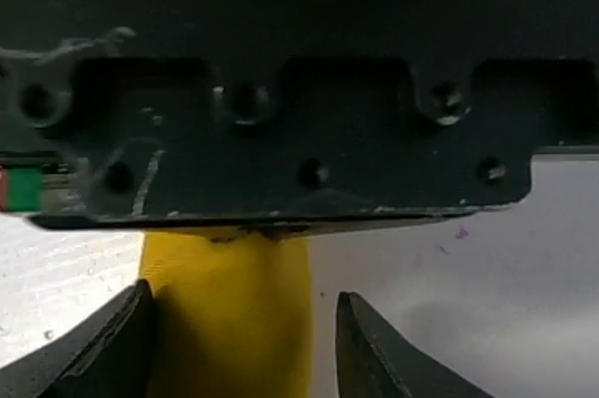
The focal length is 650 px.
### From the wrist camera view, how far is the yellow sock from the fingertips in centimeters? Digits only.
1.0

